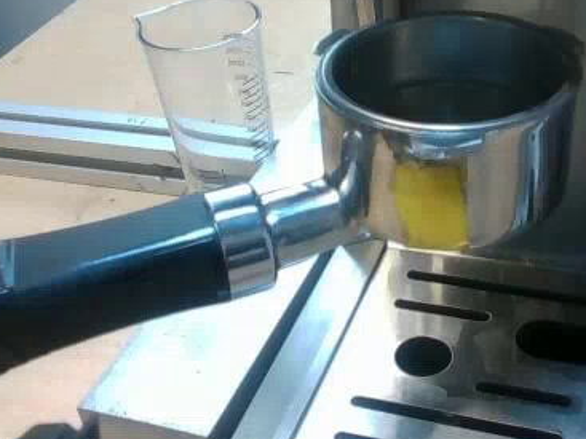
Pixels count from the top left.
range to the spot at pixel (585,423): 29 cm
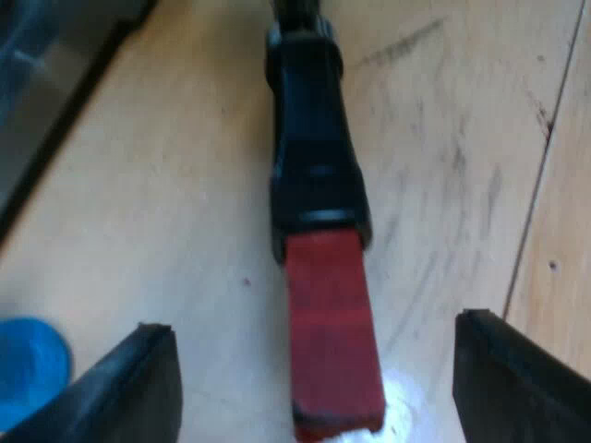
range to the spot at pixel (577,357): 26 cm
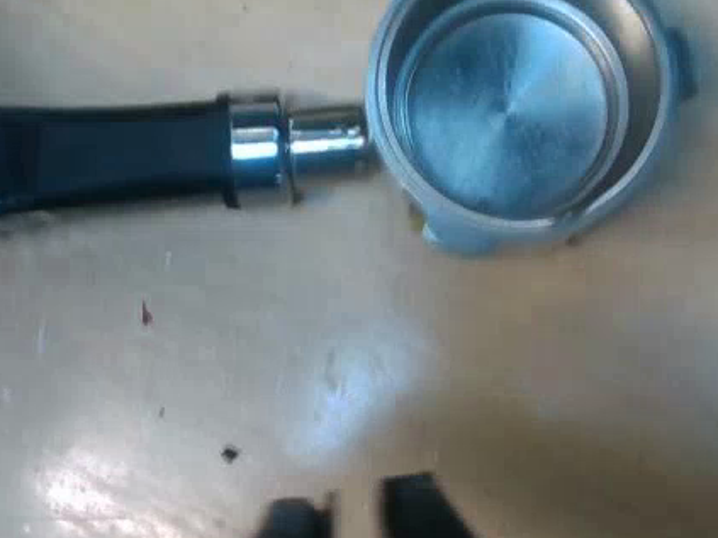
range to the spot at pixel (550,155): 22 cm
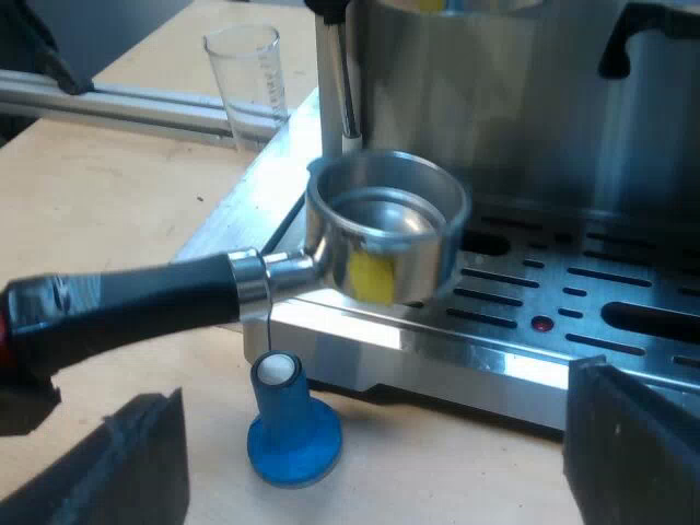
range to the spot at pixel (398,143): 41 cm
